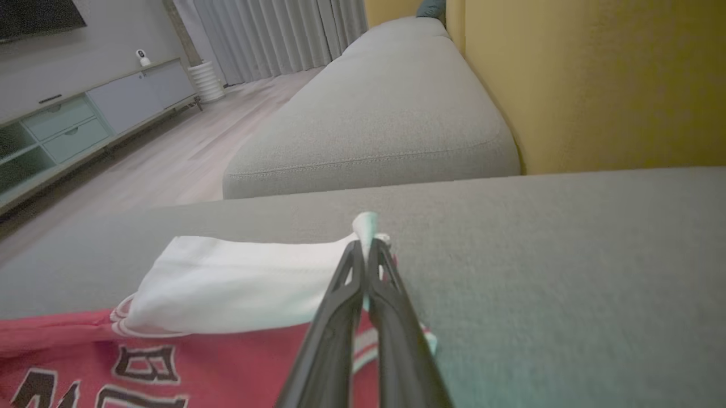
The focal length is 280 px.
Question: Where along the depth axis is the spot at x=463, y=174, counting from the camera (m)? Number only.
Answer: 0.438

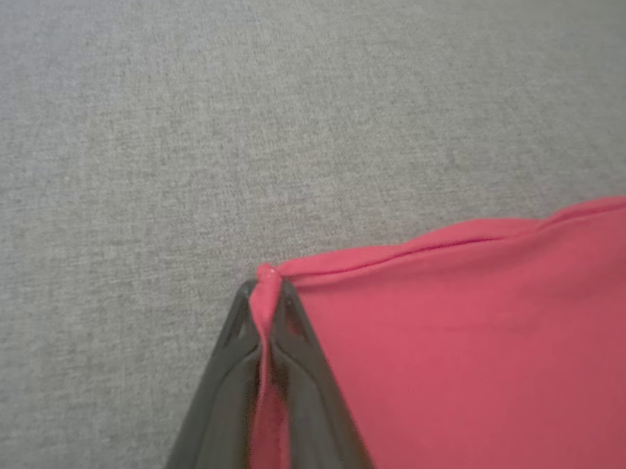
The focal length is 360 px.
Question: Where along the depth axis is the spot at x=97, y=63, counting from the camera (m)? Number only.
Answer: 0.133

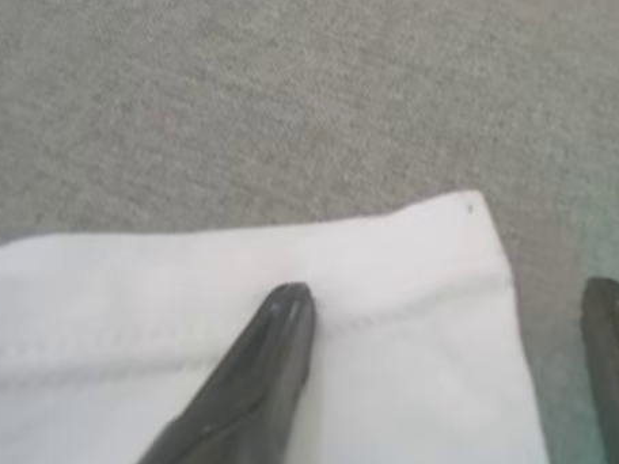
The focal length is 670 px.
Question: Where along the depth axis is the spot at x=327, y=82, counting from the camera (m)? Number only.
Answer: 0.131

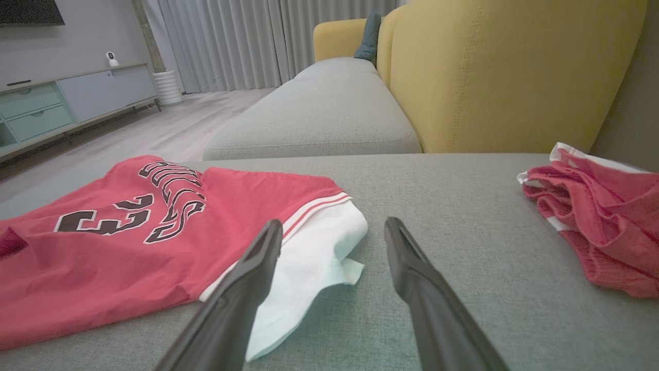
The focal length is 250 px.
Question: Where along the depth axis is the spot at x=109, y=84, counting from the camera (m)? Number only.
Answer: 2.178

